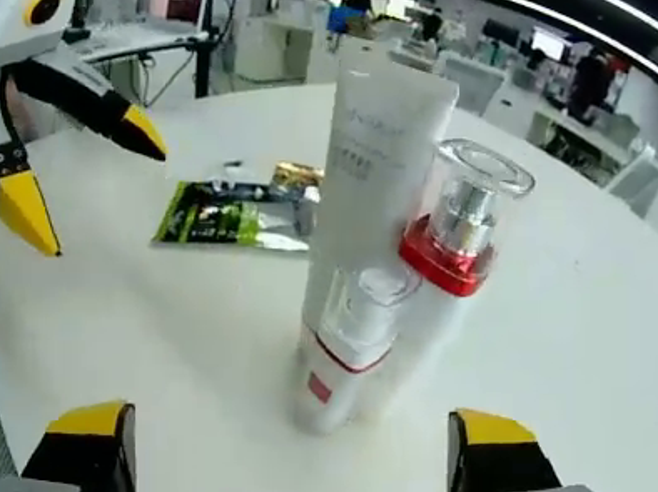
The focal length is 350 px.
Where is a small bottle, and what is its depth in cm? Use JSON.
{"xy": [351, 341], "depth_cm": 13.4}
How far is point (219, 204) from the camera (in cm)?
36.0
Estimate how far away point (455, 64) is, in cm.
145.8
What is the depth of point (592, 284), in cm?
34.5
